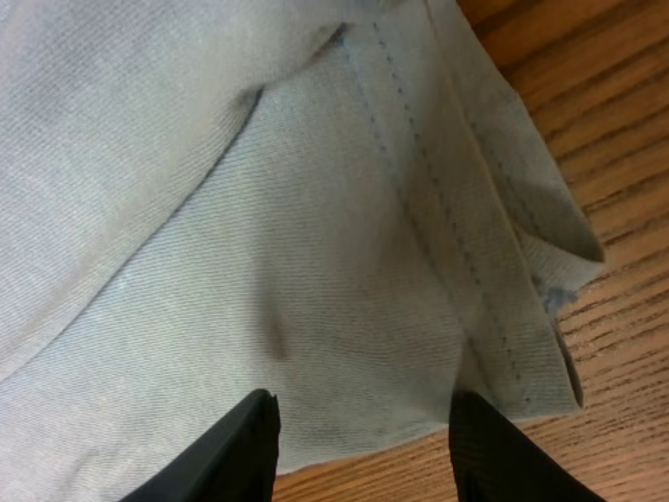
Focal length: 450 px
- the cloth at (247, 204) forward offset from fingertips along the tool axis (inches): 0.7
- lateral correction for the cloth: left
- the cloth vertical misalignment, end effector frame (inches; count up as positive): 1.6
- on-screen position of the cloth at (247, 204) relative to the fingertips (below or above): above
